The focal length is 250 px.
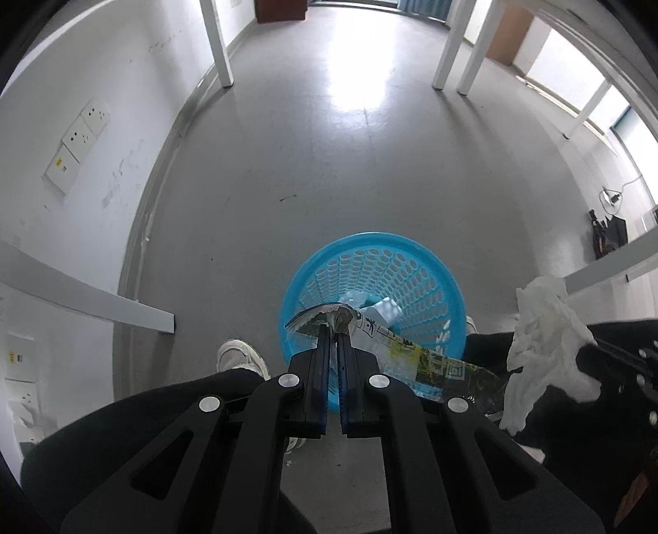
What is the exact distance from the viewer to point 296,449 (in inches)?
19.09

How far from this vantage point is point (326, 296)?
20.54 inches

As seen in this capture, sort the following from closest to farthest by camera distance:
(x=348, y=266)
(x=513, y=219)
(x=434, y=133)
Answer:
1. (x=348, y=266)
2. (x=513, y=219)
3. (x=434, y=133)

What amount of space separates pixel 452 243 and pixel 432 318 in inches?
13.59

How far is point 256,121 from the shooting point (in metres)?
0.803

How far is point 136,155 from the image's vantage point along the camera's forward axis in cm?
53.9

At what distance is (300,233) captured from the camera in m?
0.660

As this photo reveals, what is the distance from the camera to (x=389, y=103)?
2.864 ft

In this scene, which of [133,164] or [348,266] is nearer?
[348,266]

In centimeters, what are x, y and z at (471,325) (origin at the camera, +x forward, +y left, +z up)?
(54.8, -34.4, -13.0)

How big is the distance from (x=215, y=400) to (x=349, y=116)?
38.98 inches

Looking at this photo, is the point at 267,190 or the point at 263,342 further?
the point at 267,190

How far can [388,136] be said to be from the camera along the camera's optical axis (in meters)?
0.799

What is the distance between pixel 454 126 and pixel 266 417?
116.3 cm

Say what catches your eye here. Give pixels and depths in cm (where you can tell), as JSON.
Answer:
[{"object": "round blue trash basket", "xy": [427, 263], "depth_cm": 38.2}, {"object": "tissue", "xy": [543, 328]}, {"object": "low table rail", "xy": [103, 304]}]

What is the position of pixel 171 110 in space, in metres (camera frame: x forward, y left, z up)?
(0.666, 0.606, 0.615)

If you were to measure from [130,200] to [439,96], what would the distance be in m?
1.343

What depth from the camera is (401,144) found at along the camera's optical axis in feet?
2.594
